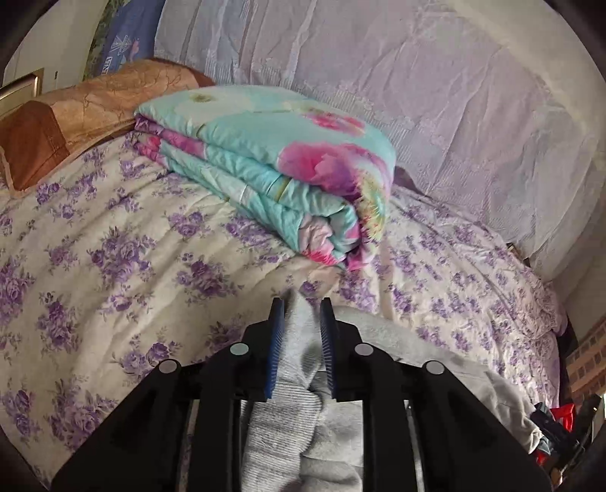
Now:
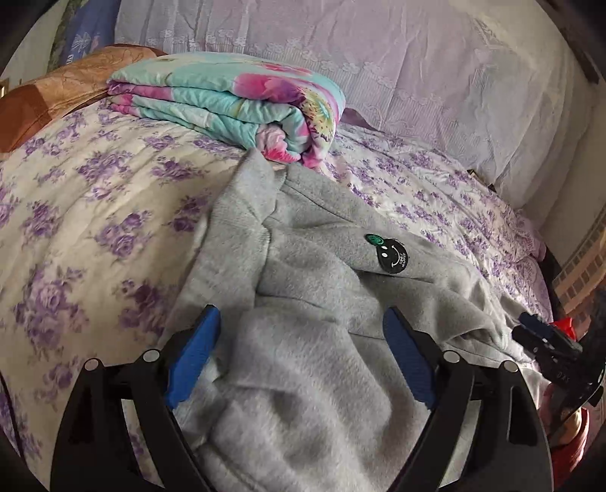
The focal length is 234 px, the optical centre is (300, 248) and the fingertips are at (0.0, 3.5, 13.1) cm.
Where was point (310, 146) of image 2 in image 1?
[358, 247]
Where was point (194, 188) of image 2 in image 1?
[225, 313]
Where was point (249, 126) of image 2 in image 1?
[292, 216]
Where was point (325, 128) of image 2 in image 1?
[378, 231]
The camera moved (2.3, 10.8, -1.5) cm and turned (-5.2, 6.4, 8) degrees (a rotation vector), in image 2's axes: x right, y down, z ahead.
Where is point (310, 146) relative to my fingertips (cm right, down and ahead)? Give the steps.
Match in image 1: (358, 247)
Lens distortion: too large to triangulate
Depth by eye ~ 30.4 cm
Right of the camera ~ 1.4 cm
Down from the camera ~ -14.3 cm
From the fingertips = (right, down, depth) - fingertips = (1.4, -14.3, 30.4) - (0.0, 3.5, 13.1) = (1.4, -17.8, 17.3) cm
Would closing now pinch that exact spot? no
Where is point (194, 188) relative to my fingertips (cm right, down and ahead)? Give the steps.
Match in image 1: (225, 313)
Lens distortion: too large to triangulate
Depth by eye ~ 20.6 cm
Right of the camera ~ -10.4 cm
Down from the camera ~ -5.9 cm
From the fingertips = (right, down, depth) - fingertips = (-10.4, -5.9, 20.6) - (0.0, 3.5, 13.1) = (-10.4, -9.4, 7.5) cm
Would closing now pinch that exact spot? no
